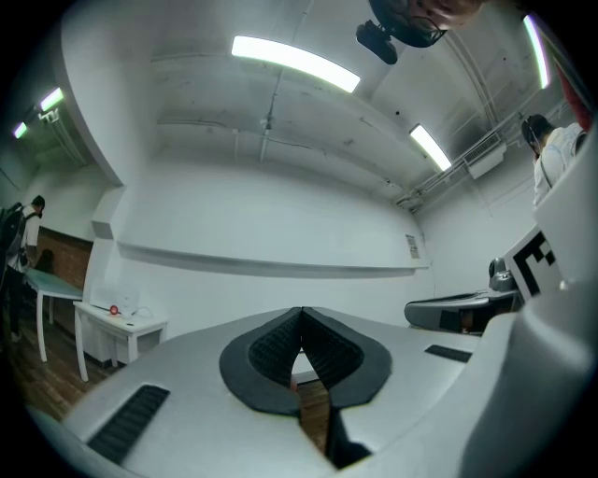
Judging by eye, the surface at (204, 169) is 1.54 m from the camera.
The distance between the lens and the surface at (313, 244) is 1.71 m.
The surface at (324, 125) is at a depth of 1.68 m.
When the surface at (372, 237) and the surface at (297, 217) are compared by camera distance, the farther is the surface at (372, 237).
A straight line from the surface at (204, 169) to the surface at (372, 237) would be 2.67 m long.
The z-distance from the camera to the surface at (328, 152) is 1.87 m.
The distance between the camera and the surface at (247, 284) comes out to 1.40 m.
